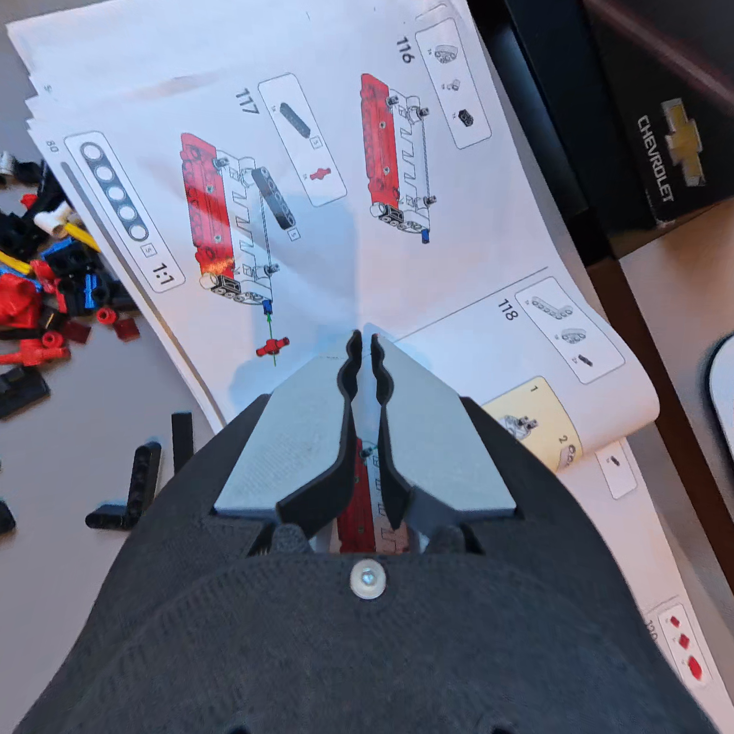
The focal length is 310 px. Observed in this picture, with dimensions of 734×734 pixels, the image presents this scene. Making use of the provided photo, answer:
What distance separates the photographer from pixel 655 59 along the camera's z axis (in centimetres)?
14.9

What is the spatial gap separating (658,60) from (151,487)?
31.4cm

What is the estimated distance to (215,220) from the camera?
0.441 feet

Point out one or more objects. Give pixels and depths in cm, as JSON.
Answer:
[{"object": "open instruction booklet", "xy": [238, 79], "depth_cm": 14.1}]

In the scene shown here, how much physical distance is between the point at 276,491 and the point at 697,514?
0.842 feet

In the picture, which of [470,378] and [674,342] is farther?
[674,342]

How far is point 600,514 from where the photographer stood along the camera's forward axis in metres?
0.171

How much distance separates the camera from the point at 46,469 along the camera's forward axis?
5.58 inches

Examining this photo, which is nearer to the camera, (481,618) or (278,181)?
(481,618)

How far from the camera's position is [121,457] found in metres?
0.146

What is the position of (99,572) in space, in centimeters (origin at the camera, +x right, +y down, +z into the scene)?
(-12.7, 9.7, 14.6)

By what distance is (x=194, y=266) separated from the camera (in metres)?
0.132

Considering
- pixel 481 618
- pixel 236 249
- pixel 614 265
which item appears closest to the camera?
pixel 481 618

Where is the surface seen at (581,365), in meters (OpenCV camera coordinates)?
(0.101, -0.001, 0.145)

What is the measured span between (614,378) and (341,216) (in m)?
0.148

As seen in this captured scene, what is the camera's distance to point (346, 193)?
0.476ft

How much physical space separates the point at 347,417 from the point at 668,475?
21.3 cm

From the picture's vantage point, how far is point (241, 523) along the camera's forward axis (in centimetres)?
6.2
